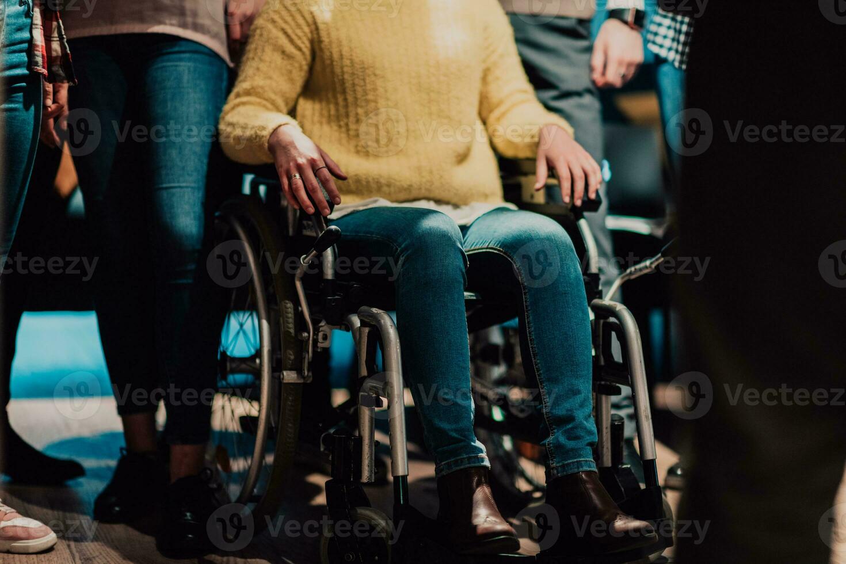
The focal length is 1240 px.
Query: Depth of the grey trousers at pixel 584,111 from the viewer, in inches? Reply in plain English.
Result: The grey trousers at pixel 584,111 has a depth from the camera of 116.1 inches.
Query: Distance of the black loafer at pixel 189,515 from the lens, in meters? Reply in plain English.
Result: The depth of the black loafer at pixel 189,515 is 2.301 meters.
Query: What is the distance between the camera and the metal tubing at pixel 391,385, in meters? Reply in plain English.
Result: The metal tubing at pixel 391,385 sits 1.998 meters from the camera.
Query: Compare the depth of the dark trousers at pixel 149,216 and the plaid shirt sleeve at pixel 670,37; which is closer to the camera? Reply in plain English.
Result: Weighing the dark trousers at pixel 149,216 against the plaid shirt sleeve at pixel 670,37 for camera distance, the nearer is the dark trousers.
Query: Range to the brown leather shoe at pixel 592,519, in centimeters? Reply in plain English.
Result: Along the camera's viewing axis, the brown leather shoe at pixel 592,519 is 195.8 centimeters out.
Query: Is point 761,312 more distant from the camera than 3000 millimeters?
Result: No.
